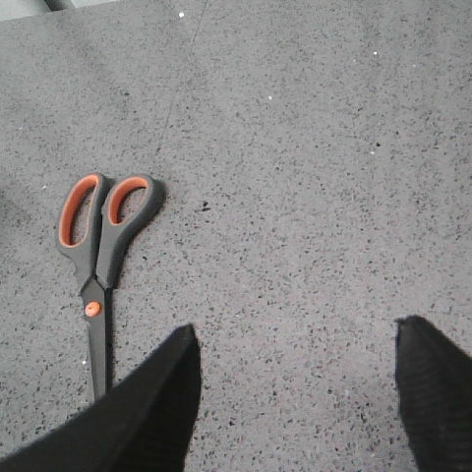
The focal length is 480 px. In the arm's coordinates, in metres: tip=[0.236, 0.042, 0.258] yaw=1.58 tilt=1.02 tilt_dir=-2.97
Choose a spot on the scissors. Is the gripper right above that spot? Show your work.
Scissors: pixel (96, 256)
Going straight down, the gripper lands at: (382, 468)
Offset right in the picture ≈ -0.180 m
Offset up in the picture ≈ 0.145 m
Picture right, in the arm's axes = (cos(yaw), sin(yaw)) = (cos(1.58), sin(1.58)) = (-0.009, 1.000)
Picture up, in the arm's axes = (-sin(yaw), cos(yaw)) = (-1.000, -0.009)
Move = offset right · picture right + offset up · picture up = -0.180 · (-0.009, 1.000) + 0.145 · (-1.000, -0.009) = (-0.143, -0.181) m
Goal = tip + move = (0.236, 0.042) + (-0.143, -0.181) = (0.093, -0.139) m
Length of the move = √((-0.143)² + (-0.181)²) = 0.231 m
Lined up (within 0.02 m)? 0.231 ≥ 0.02, so no
